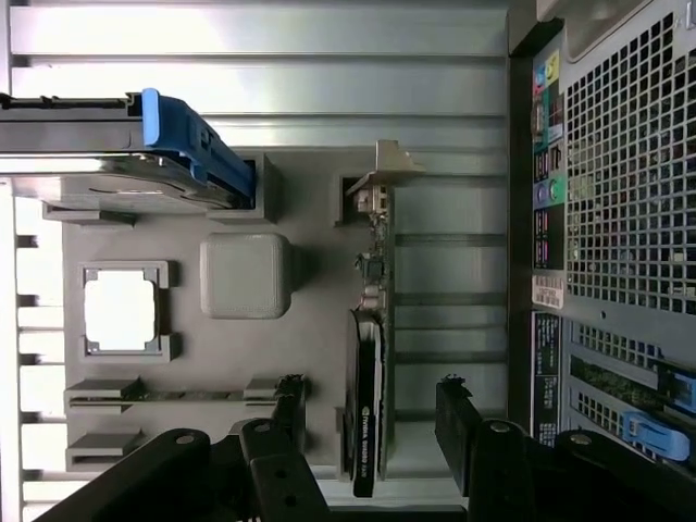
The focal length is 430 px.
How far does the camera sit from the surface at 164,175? 15.1 centimeters.
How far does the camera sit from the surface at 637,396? 18.5 centimeters.
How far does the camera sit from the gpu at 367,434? 21.1 centimeters.
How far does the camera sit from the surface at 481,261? 28.8 centimeters.
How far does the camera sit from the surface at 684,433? 14.9 centimeters.
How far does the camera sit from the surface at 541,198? 26.1 centimeters.
